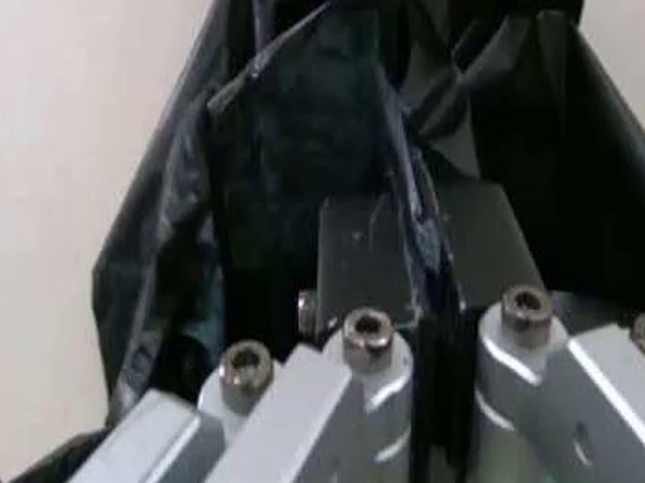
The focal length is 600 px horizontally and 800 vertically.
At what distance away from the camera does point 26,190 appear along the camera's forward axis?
0.374 metres

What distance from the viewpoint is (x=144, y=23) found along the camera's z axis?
0.326m

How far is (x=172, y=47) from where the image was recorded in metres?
0.322

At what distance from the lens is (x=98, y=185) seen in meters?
0.353

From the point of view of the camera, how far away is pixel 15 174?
37.5 centimetres

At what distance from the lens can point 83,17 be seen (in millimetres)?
340

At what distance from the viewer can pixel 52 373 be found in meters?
0.388

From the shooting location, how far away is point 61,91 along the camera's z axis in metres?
0.353

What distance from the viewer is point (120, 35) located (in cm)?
33.3
